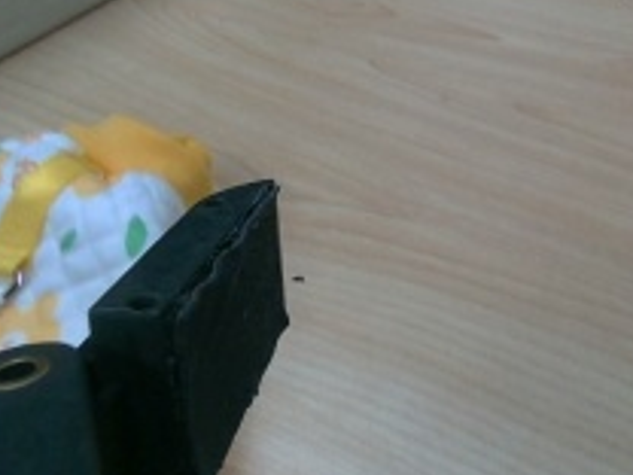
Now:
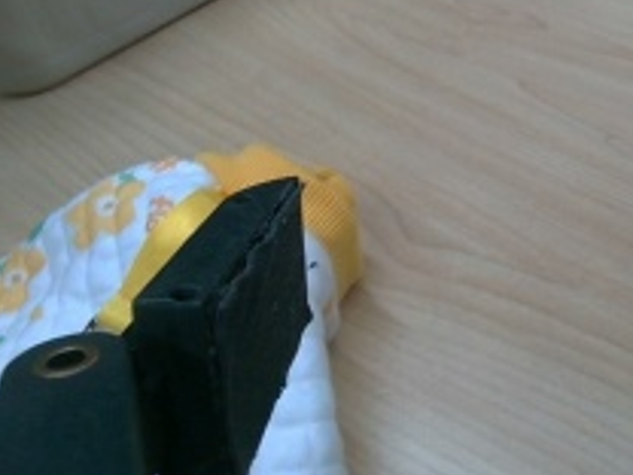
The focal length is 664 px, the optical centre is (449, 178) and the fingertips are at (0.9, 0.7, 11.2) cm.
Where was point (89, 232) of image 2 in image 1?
out of view
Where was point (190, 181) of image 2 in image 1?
[53, 146]
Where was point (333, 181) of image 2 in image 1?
[190, 145]
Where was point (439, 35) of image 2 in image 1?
[300, 28]
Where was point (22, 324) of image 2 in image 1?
out of view
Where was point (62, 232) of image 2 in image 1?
out of view
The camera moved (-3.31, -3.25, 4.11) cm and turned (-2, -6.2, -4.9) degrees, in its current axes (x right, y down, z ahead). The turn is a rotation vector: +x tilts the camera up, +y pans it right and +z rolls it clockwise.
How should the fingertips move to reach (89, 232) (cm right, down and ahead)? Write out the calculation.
Same point in image 1: out of view, so can't triangulate
Depth: about 20.8 cm
Right of the camera = (x - centre x) * depth / focal length = (89 - 449) * 20.8 / 664 = -11.3 cm
Down from the camera = (y - centre y) * depth / focal length = (232 - 178) * 20.8 / 664 = 1.7 cm
From the fingertips = (right, down, depth) - fingertips = (-11.3, 1.7, 20.8) - (0.9, 0.7, 11.2) = (-12.2, 1.0, 9.6) cm
Between the fingers? no
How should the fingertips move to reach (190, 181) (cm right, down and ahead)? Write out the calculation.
Same point in image 1: (53, 146)
Lens distortion: small
Without the rotation = (53, 146) rotated by (2, 6.2, 4.9) degrees = (149, 96)
Parallax in y = 96 - 181 = -85 px
Pixels from centre = 96 - 178 = -82 px
Depth = (focal length * move down - pixels from centre * move ahead) / parallax = (664 * (-3.25) - (-82) * 4.11) / (-85) = (-2158 - (-337.02)) / (-85) = -1820.98 / (-85) = 21.4 cm
Right of the camera = (x - centre x) * depth / focal length = (190 - 449) * 21.4 / 664 = -8.3 cm
Down from the camera = (y - centre y) * depth / focal length = (181 - 178) * 21.4 / 664 = 0.1 cm
From the fingertips = (right, down, depth) - fingertips = (-8.3, 0.1, 21.4) - (0.9, 0.7, 11.2) = (-9.2, -0.6, 10.2) cm
Between the fingers? no
